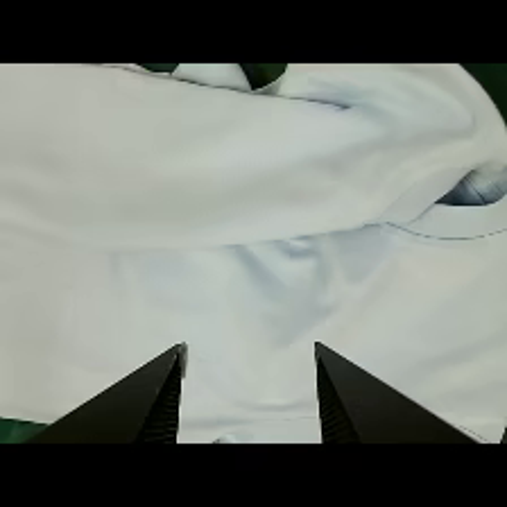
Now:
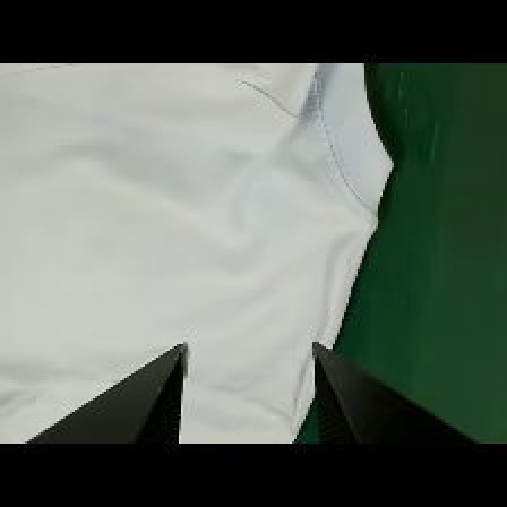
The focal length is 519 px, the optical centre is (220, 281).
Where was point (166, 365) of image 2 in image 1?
on the gripper
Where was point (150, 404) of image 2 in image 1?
on the gripper
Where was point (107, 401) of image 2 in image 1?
on the gripper
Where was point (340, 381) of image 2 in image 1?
on the gripper
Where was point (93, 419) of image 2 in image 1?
on the gripper
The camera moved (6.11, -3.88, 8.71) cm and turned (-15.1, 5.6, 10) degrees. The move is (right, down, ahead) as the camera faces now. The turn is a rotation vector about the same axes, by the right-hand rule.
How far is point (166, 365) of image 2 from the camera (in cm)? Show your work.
In image 1: it moves with the camera, so can't triangulate
Depth by eye ≈ 14.8 cm
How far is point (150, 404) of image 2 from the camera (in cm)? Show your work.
In image 1: it moves with the camera, so can't triangulate
Depth by eye ≈ 12.7 cm
